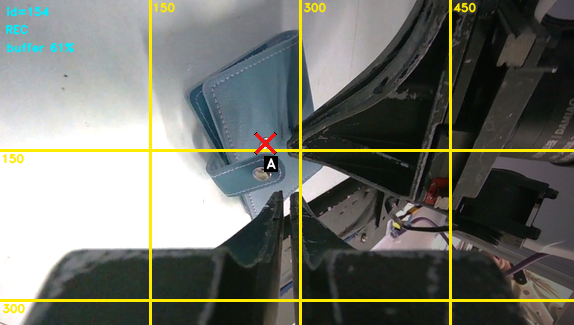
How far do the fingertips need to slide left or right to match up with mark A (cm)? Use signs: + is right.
-1.2
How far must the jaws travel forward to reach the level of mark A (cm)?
3.7
